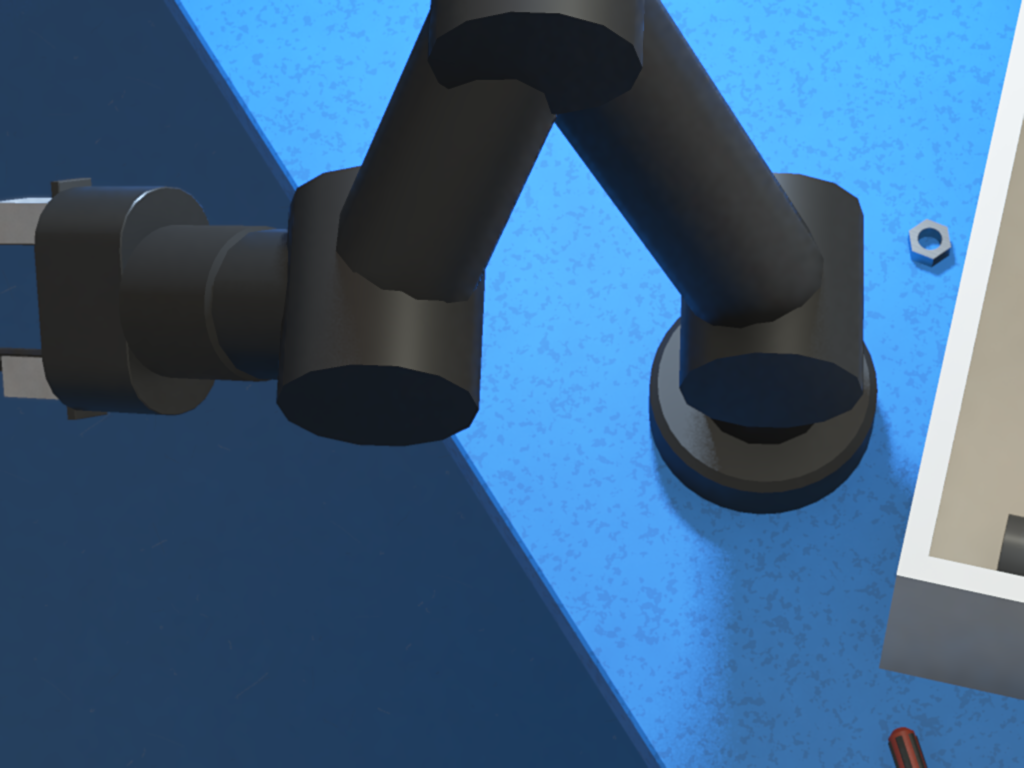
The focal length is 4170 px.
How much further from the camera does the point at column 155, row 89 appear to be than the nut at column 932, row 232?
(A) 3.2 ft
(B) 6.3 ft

(A) 3.2 ft

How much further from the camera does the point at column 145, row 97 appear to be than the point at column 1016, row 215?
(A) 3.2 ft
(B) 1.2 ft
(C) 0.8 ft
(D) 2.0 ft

(A) 3.2 ft

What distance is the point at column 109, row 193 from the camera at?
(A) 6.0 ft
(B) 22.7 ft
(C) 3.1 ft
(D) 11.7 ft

(A) 6.0 ft

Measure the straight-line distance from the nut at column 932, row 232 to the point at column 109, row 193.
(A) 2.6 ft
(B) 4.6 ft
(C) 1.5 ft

(C) 1.5 ft

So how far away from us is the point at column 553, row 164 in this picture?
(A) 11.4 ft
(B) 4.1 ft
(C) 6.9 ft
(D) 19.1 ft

(C) 6.9 ft

